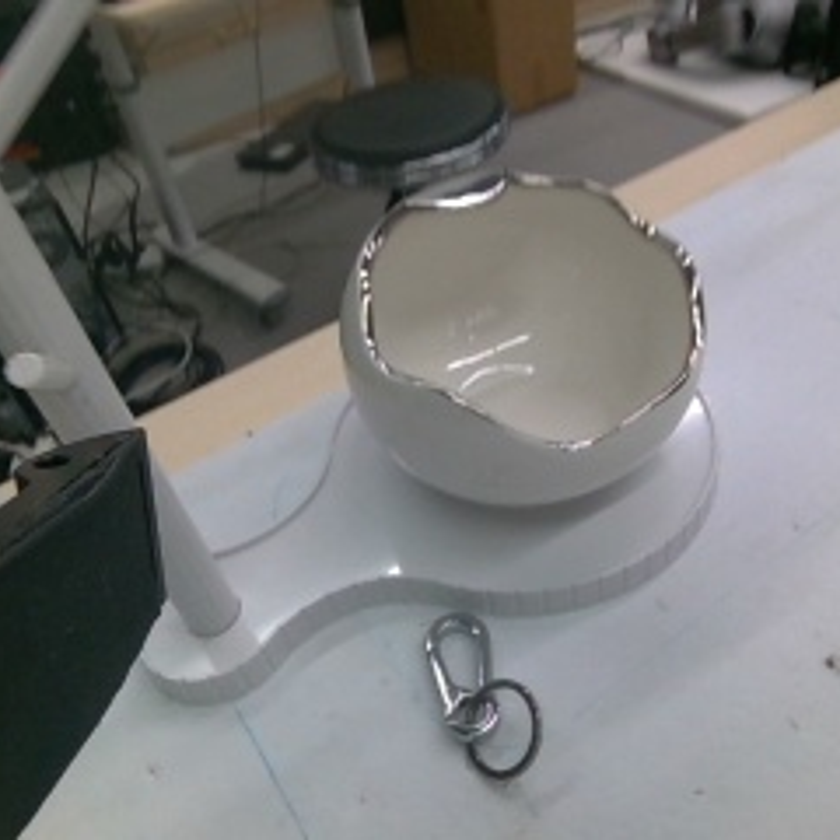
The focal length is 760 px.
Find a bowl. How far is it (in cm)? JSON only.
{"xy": [523, 327], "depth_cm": 33.0}
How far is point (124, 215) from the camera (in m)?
1.975
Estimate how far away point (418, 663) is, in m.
0.272
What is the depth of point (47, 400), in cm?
19.6
